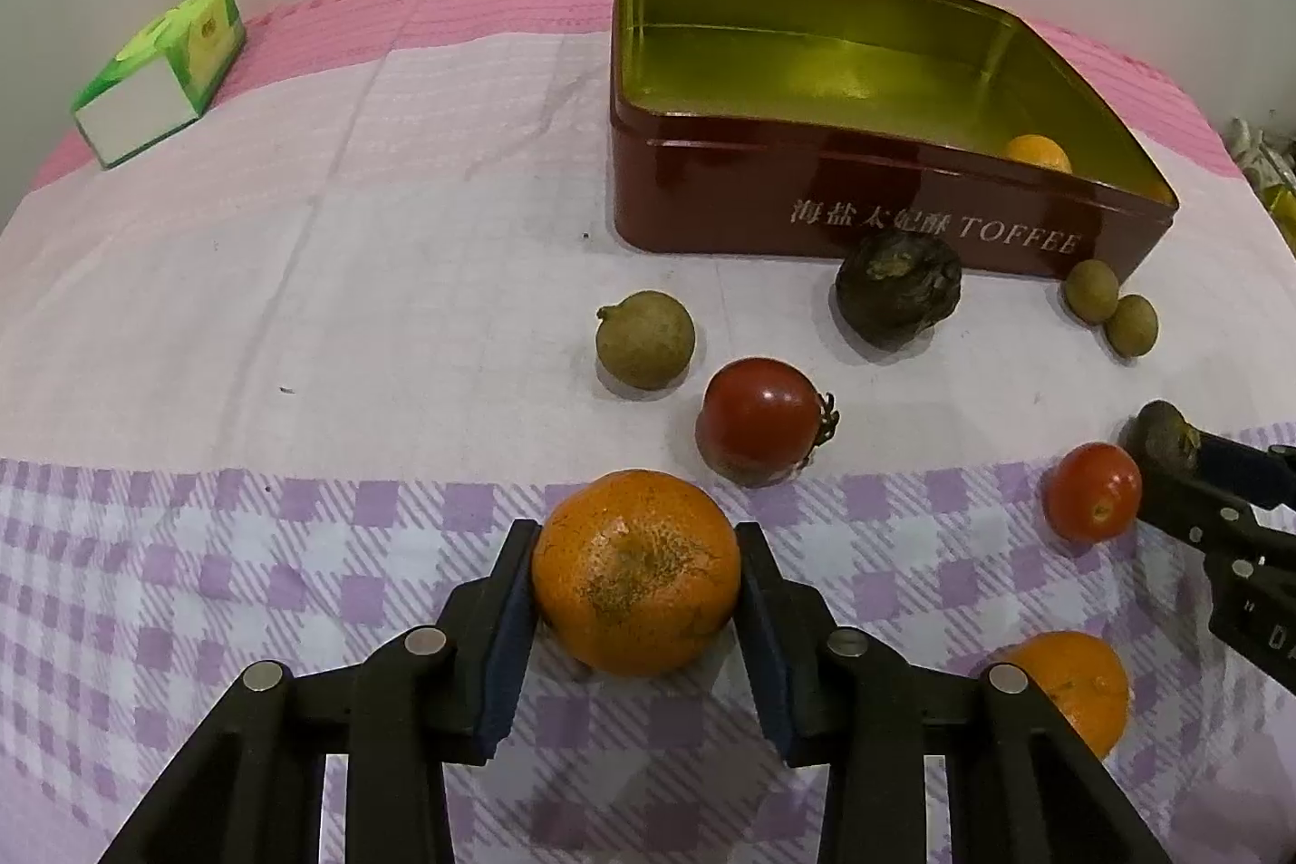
Input: Give me the width of the large orange at pixel (633, 563), please. Answer in a sentence.
Output: It's about 1.5 inches across.
Input: Out of the large orange at pixel (633, 563) and the dark wrinkled fruit at pixel (900, 281), which one is the farther away? Answer in a sentence.
Output: That's the dark wrinkled fruit.
Input: Could you estimate how far the tomato at pixel (1091, 498) is from the camera? Answer in a sentence.
Output: The tomato at pixel (1091, 498) sits about 4.4 inches away.
